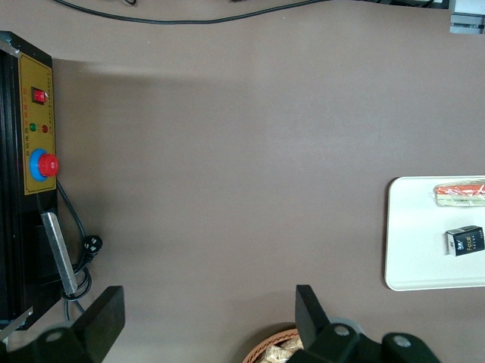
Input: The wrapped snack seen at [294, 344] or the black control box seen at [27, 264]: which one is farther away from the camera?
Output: the wrapped snack
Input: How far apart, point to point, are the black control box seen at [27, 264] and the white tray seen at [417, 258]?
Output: about 0.756m
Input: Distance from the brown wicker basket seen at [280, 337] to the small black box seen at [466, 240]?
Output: about 0.452m
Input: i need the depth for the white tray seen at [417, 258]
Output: about 0.656m
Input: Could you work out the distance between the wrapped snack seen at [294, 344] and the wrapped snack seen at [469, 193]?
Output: about 0.494m
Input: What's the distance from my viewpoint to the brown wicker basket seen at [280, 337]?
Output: about 0.607m
